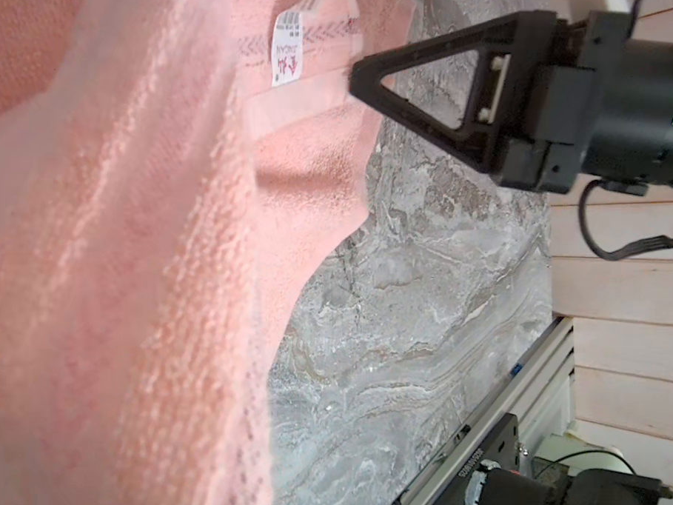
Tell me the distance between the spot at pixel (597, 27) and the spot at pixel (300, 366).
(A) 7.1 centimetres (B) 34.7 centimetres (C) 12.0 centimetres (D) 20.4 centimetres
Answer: D
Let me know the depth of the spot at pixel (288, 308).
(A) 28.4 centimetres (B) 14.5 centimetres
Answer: A
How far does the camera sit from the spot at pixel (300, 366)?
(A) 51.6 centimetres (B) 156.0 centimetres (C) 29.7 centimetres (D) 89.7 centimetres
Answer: C
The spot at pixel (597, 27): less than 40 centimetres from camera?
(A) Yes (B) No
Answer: A
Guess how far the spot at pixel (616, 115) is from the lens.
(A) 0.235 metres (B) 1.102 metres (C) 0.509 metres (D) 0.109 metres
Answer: A
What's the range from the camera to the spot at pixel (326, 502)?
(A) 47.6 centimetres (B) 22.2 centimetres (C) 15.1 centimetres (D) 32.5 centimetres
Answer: D
